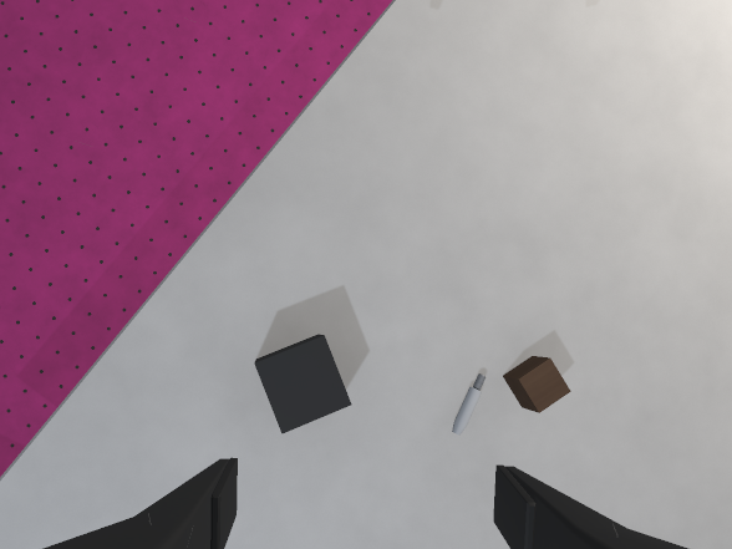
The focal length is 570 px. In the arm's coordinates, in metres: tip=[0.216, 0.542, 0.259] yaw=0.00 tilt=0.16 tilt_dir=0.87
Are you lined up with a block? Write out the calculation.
Block: pixel (301, 382)
Where the gripper would land: (307, 390)
Offset right in the picture ≈ -0.003 m
Offset up in the picture ≈ 0.005 m
Picture right, in the arm's axes = (cos(yaw), sin(yaw)) = (cos(0.00), sin(0.00)) = (1.000, 0.000)
Picture up, in the arm's axes = (-sin(yaw), cos(yaw)) = (0.000, 1.000)
Move = offset right × picture right + offset up × picture up = -0.003 × (1.000, 0.000) + 0.005 × (0.000, 1.000) = (-0.003, 0.005) m
New position = tip + move = (0.216, 0.542) + (-0.003, 0.005) = (0.213, 0.547) m
Length of the move = √((-0.003)² + 0.005²) = 0.006 m
Lined up (within 0.02 m)? 0.006 < 0.02, so yes
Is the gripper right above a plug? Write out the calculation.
Plug: pixel (468, 405)
Where the gripper would land: (307, 390)
Offset right in the picture ≈ 0.112 m
Offset up in the picture ≈ -0.013 m
Picture right, in the arm's axes = (cos(yaw), sin(yaw)) = (cos(0.00), sin(0.00)) = (1.000, 0.000)
Picture up, in the arm's axes = (-sin(yaw), cos(yaw)) = (0.000, 1.000)
Move = offset right × picture right + offset up × picture up = 0.112 × (1.000, 0.000) + (-0.013) × (0.000, 1.000) = (0.112, -0.013) m
New position = tip + move = (0.216, 0.542) + (0.112, -0.013) = (0.328, 0.529) m
Length of the move = √(0.112² + (-0.013)²) = 0.113 m
Lined up (within 0.02 m)? 0.113 ≥ 0.02, so no
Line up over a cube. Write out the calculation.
Cube: pixel (537, 384)
Where the gripper would land: (307, 390)
Offset right in the picture ≈ 0.152 m
Offset up in the picture ≈ 0.004 m
Picture right, in the arm's axes = (cos(yaw), sin(yaw)) = (cos(0.00), sin(0.00)) = (1.000, 0.000)
Picture up, in the arm's axes = (-sin(yaw), cos(yaw)) = (0.000, 1.000)
Move = offset right × picture right + offset up × picture up = 0.152 × (1.000, 0.000) + 0.004 × (0.000, 1.000) = (0.152, 0.004) m
New position = tip + move = (0.216, 0.542) + (0.152, 0.004) = (0.368, 0.546) m
Length of the move = √(0.152² + 0.004²) = 0.152 m
Lined up before moving (within 0.02 m)? 0.152 ≥ 0.02, so no
